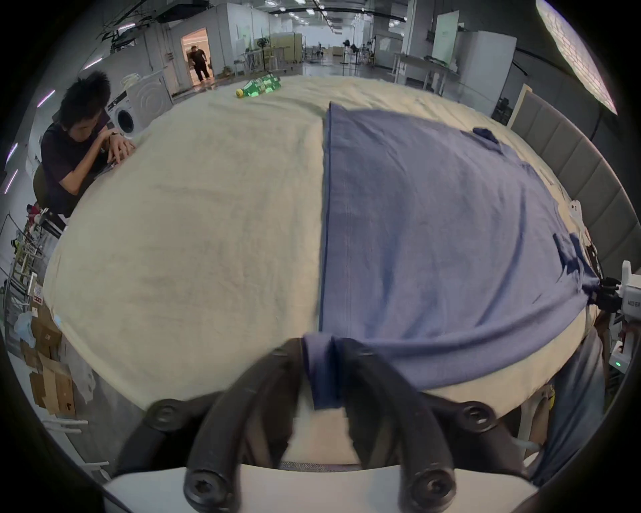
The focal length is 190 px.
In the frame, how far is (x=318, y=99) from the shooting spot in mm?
366

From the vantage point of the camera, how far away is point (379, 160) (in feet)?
0.74

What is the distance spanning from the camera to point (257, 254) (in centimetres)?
16.1

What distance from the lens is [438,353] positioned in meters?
0.12

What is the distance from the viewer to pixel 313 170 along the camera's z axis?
0.694 feet

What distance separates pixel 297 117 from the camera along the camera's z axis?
11.74 inches

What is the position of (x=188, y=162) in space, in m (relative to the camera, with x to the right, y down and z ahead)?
(-0.218, -0.155, 0.238)

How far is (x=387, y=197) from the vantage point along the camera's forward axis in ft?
0.64

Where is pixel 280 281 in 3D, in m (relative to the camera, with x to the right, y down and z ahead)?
(-0.032, 0.019, 0.150)

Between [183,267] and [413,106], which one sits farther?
[413,106]

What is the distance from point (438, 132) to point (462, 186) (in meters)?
0.19

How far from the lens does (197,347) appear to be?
0.12 meters

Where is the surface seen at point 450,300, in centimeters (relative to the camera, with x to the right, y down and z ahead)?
(11.9, 3.9, 14.5)

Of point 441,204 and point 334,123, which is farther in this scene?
point 334,123

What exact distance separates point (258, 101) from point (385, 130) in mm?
356

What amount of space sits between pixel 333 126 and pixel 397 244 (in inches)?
9.41

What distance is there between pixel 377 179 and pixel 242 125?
0.29 m

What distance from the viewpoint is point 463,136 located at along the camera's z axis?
0.30m

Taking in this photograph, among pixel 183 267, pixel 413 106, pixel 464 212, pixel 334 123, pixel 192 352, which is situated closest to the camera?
pixel 192 352

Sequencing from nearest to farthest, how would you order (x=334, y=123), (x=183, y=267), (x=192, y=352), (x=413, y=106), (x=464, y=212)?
(x=192, y=352), (x=183, y=267), (x=464, y=212), (x=334, y=123), (x=413, y=106)

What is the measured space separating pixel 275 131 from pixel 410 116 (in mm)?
311

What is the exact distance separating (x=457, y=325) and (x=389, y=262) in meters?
0.09

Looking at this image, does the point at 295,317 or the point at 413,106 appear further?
the point at 413,106
